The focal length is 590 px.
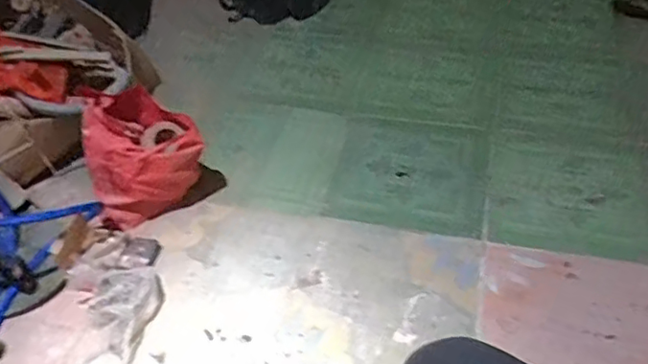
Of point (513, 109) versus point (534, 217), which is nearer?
point (534, 217)

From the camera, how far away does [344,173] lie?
147.2 centimetres

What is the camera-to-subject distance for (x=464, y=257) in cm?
128.5

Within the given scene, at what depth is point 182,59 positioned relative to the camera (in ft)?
6.346

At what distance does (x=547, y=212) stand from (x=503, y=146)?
0.222 meters

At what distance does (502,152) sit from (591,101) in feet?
0.873

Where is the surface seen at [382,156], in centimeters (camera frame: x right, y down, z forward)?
(14.9, -6.4, 148.4)

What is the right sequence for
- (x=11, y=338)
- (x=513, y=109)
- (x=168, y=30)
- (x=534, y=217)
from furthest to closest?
(x=168, y=30)
(x=513, y=109)
(x=534, y=217)
(x=11, y=338)

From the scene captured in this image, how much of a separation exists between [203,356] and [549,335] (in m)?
0.685

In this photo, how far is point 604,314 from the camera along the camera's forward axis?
1.169 meters

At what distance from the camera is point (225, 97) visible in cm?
192.0

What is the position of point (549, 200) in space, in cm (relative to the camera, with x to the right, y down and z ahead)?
(52.5, 4.3, 136.9)

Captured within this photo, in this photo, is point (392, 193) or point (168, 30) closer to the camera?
point (392, 193)

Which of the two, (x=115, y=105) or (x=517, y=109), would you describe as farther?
(x=517, y=109)

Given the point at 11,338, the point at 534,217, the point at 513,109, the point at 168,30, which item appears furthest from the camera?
the point at 168,30

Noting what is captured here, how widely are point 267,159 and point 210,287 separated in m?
0.375

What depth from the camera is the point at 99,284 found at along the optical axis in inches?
47.72

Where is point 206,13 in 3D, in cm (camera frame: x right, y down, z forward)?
(-37.9, -54.2, 189.8)

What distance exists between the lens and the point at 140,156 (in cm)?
129.0

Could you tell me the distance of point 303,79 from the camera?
1.788 m

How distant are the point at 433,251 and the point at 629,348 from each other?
416mm

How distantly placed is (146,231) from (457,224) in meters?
0.734

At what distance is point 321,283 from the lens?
126.7 centimetres
